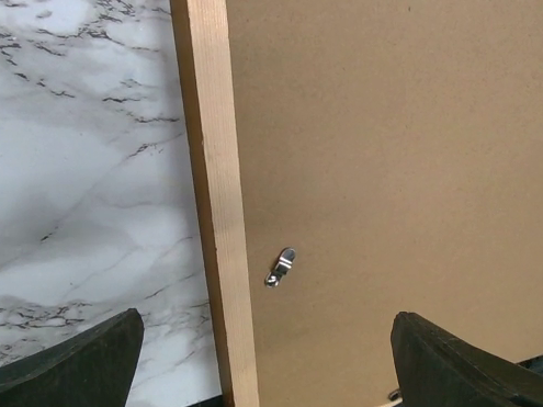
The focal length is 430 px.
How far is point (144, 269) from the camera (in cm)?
19.9
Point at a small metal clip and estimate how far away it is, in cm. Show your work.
Pixel: (282, 266)
Endpoints: (270, 287), (292, 249)
Apparent size = √((292 - 270)² + (287 - 249)²) = 44 px
Physical size ≈ 2.3 cm
Distance = focal length × physical size / apparent size = 430 × 2.3 / 44 = 22.5 cm
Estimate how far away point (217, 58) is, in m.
0.151
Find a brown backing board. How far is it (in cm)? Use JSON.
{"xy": [433, 147], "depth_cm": 22.8}
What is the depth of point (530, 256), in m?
0.299
